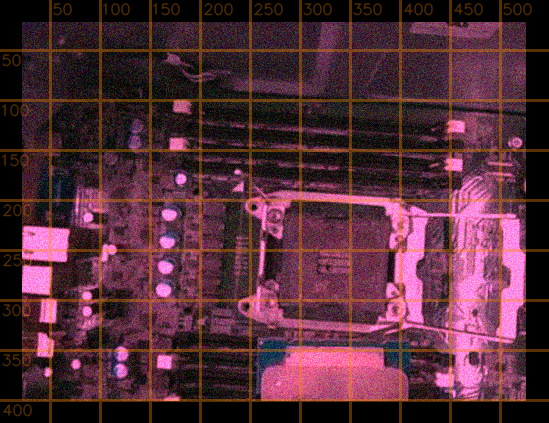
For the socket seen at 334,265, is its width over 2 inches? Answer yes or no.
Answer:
yes
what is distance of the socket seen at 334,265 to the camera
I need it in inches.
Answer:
11.5 inches
